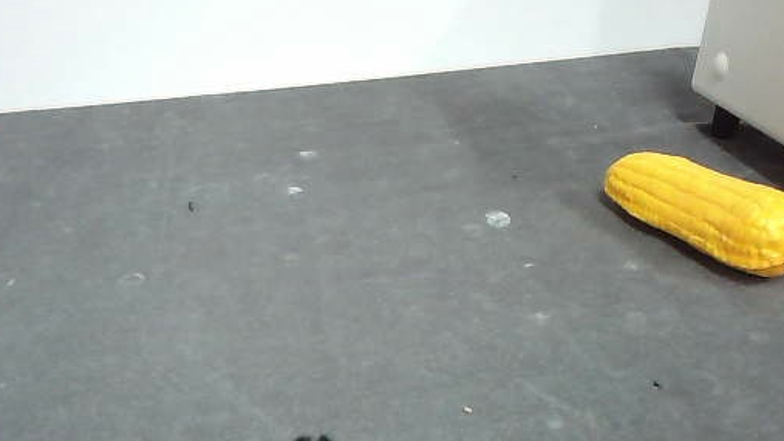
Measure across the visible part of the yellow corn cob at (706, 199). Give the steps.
Physical size: about 4.5 cm
Edge pixels: (692, 245), (716, 171)
Size in pixels = sqrt((716 - 692)^2 + (245 - 171)^2) = 78 px
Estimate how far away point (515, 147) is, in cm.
54.6
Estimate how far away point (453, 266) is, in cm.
40.4
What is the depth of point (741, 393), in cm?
29.9
